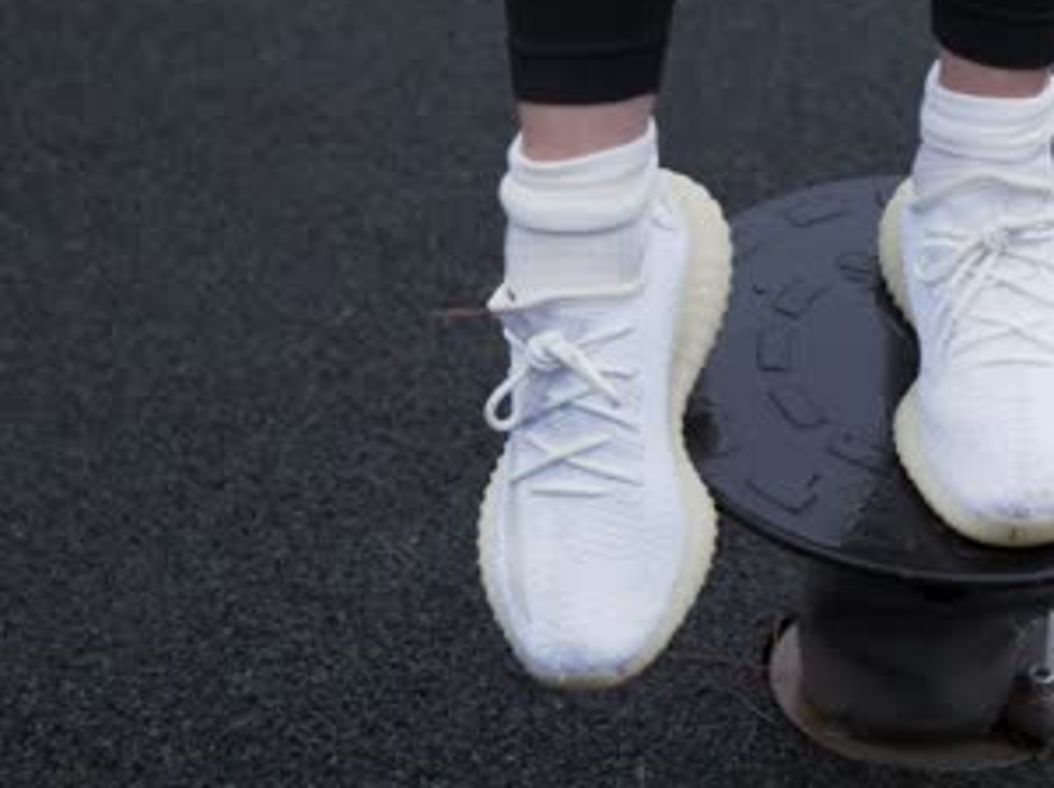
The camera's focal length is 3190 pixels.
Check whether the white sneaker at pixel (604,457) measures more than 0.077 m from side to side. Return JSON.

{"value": true}

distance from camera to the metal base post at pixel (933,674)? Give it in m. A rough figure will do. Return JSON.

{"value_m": 1.6}

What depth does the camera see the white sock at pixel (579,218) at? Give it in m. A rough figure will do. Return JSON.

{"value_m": 1.3}

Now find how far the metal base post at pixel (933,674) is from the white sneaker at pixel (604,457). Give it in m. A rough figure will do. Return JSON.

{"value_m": 0.3}

